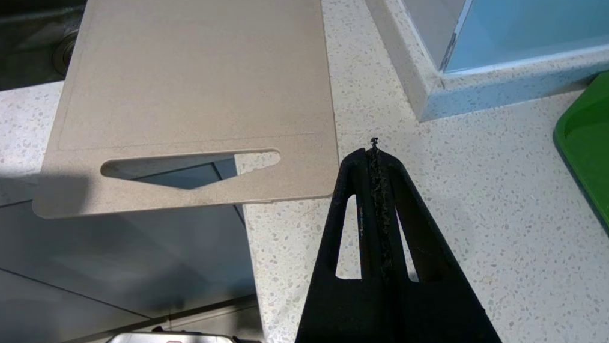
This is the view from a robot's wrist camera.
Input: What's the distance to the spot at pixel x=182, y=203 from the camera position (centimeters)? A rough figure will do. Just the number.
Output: 32
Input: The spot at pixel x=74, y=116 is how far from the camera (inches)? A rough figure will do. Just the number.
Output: 14
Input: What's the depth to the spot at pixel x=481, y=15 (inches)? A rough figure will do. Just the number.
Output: 11
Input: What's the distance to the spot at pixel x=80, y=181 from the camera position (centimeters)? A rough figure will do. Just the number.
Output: 33
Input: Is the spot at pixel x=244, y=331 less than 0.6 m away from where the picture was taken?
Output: nope
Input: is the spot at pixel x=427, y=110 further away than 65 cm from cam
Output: nope
